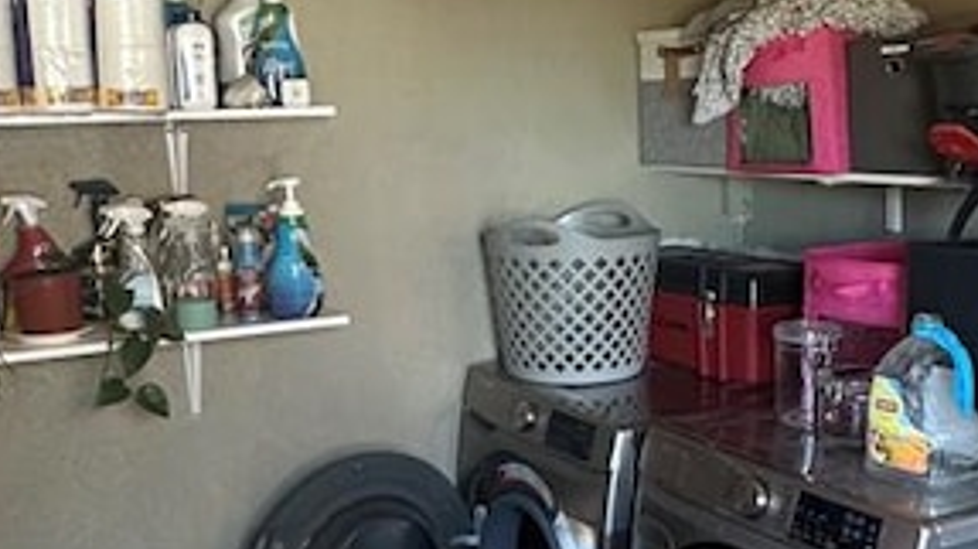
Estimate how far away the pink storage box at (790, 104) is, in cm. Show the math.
Edges: (790, 35), (790, 177)
True size: about 28.6 cm
Size in pixels = 177 - 35 = 142 px
Focal length: about 1150 px
Distance from the camera = focal length * true size / size in pixels = 1150 * 28.6 / 142 = 231.6 cm
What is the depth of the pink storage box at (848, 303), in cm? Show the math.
Edges: (856, 242), (856, 368)
True size: about 23.2 cm
Size in pixels = 368 - 242 = 126 px
Distance from the camera = focal length * true size / size in pixels = 1150 * 23.2 / 126 = 211.7 cm
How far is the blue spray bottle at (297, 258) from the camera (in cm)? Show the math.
Edges: (293, 179), (293, 322)
True size: about 28.4 cm
Size in pixels = 322 - 179 = 143 px
Distance from the camera = focal length * true size / size in pixels = 1150 * 28.4 / 143 = 228.4 cm
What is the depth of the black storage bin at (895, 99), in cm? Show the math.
Edges: (887, 40), (892, 177)
True size: about 26.0 cm
Size in pixels = sqrt((892 - 887)^2 + (177 - 40)^2) = 137 px
Distance from the camera = focal length * true size / size in pixels = 1150 * 26.0 / 137 = 218.2 cm
